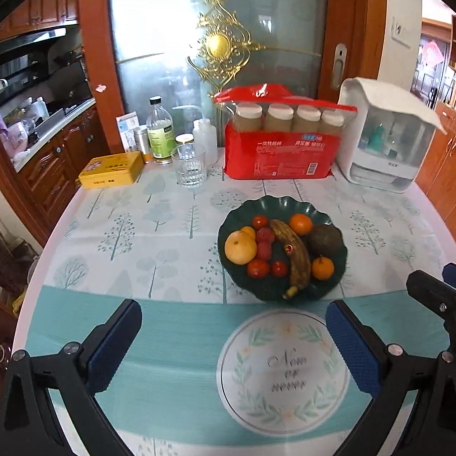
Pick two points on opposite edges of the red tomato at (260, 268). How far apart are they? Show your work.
Real span ≈ 3.7 cm
Endpoints: (247, 267), (269, 270)
Apparent span = √((269 - 247)² + (270 - 267)²) = 22 px
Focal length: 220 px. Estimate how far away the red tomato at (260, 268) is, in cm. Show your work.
Distance from the camera = focal length · real span / apparent span = 220 · 3.7 / 22 = 37.0 cm
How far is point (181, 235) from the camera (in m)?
0.431
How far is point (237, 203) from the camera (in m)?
0.487
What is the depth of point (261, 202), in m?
0.455
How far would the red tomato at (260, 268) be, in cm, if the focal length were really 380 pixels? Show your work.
Distance from the camera = focal length · real span / apparent span = 380 · 3.7 / 22 = 63.9 cm
